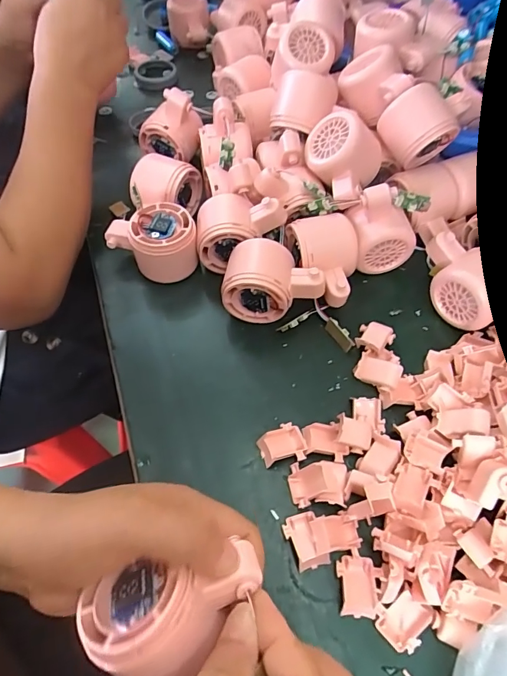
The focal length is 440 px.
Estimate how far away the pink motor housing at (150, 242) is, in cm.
40.1
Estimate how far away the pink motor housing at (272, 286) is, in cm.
37.3
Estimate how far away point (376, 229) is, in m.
0.360
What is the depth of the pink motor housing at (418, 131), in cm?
39.6
